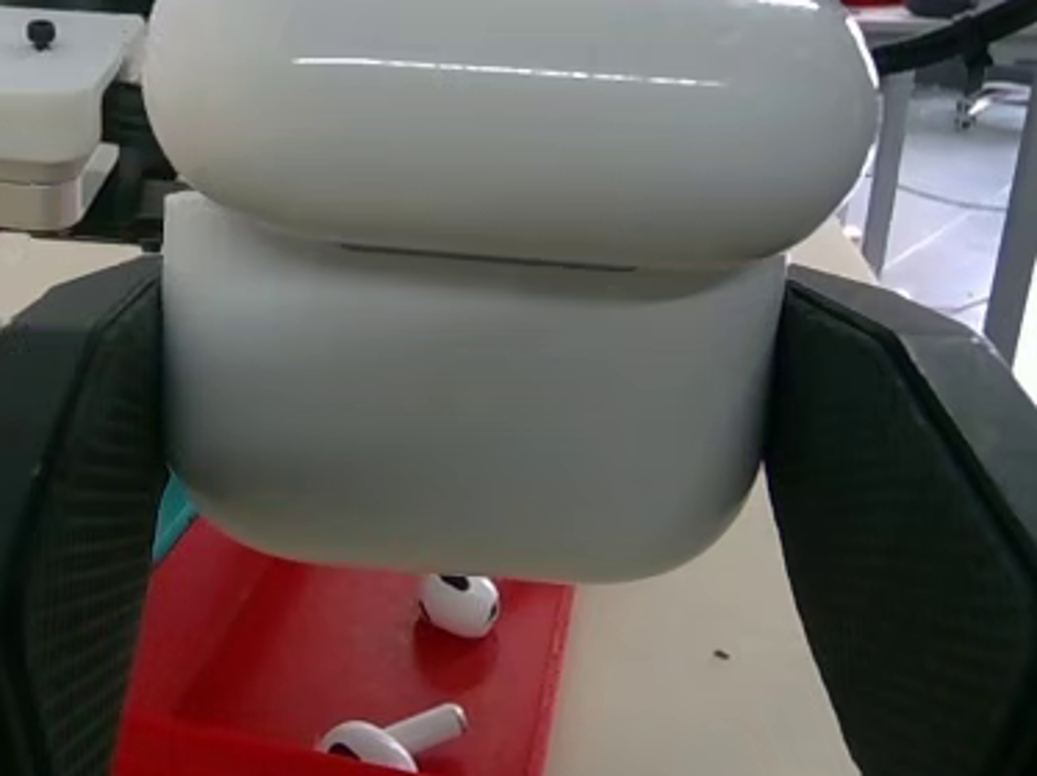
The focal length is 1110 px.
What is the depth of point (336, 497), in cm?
8.7
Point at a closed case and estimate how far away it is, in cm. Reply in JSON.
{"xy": [511, 242], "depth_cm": 7.9}
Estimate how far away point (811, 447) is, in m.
0.085
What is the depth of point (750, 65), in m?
0.075
